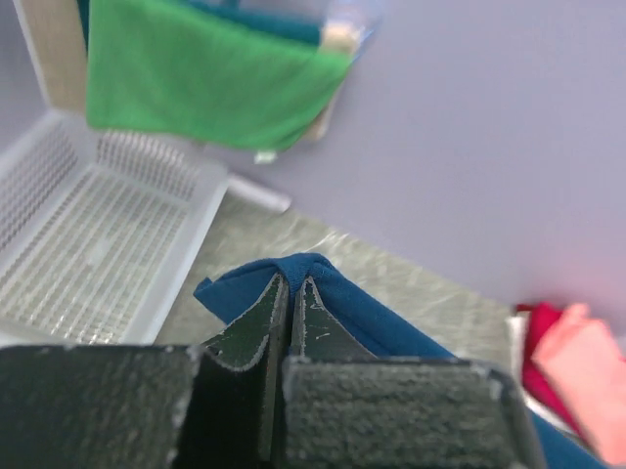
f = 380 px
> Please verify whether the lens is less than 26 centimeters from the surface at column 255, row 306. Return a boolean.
true
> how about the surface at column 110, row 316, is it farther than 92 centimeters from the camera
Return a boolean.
false
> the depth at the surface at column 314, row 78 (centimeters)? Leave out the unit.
45.9
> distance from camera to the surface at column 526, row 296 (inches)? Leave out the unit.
32.5
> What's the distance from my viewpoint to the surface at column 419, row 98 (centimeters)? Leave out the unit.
53.2
